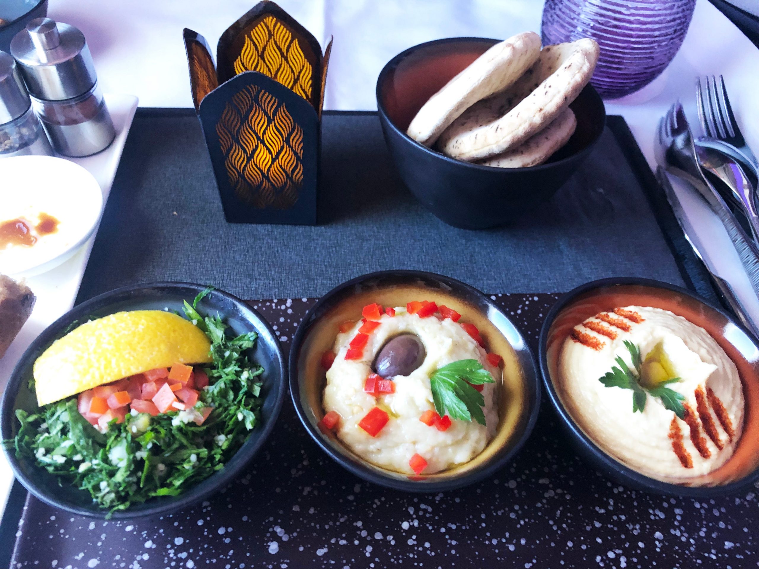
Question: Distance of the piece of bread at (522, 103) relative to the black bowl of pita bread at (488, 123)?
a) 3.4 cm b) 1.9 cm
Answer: a)

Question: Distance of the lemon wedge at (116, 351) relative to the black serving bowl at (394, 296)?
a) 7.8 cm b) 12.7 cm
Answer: b)

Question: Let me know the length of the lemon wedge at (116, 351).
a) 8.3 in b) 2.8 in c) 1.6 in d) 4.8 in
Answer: b)

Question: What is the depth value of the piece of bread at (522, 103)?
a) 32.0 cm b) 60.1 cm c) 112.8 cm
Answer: a)

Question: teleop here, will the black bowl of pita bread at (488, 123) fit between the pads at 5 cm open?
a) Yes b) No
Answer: b)

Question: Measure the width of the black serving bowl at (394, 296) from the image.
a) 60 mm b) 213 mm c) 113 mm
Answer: c)

